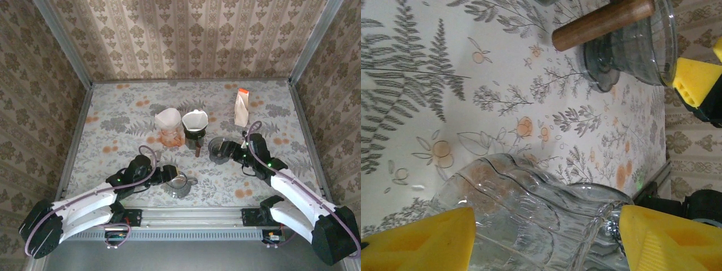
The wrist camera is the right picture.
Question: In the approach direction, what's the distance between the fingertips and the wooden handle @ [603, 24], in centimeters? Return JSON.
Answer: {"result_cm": 11.5}

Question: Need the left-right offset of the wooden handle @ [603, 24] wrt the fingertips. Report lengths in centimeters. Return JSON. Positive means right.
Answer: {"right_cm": 4.3}

